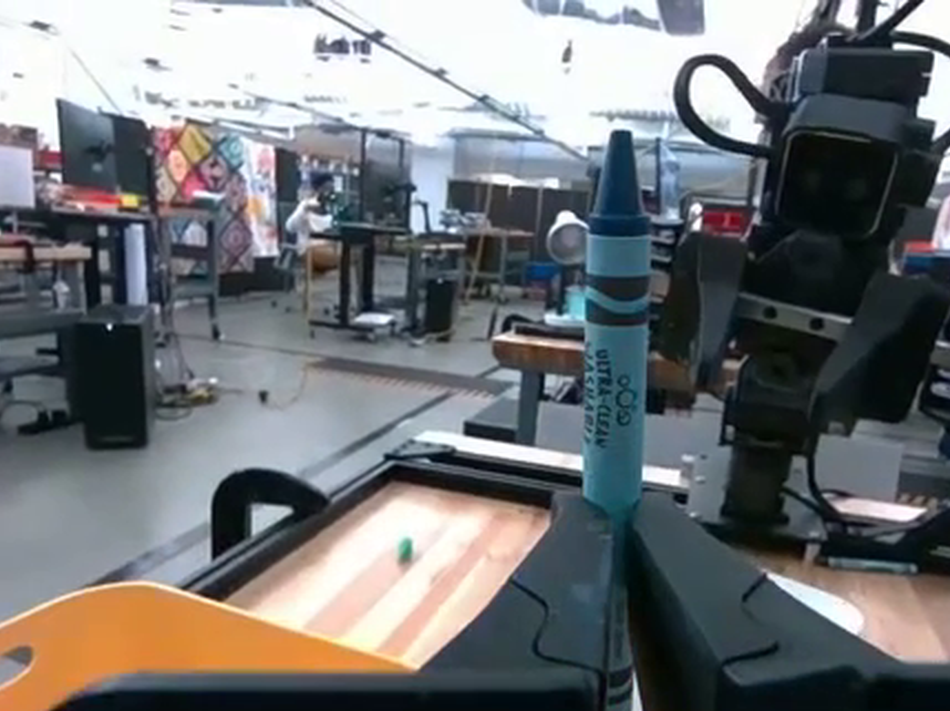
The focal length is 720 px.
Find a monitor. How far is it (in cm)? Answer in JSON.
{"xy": [85, 125], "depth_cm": 370.7}
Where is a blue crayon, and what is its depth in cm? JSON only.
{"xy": [621, 229], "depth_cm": 9.3}
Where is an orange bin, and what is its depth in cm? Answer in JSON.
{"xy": [125, 630], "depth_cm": 35.2}
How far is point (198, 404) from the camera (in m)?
3.884
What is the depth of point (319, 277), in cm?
615.3
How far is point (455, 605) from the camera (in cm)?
52.2
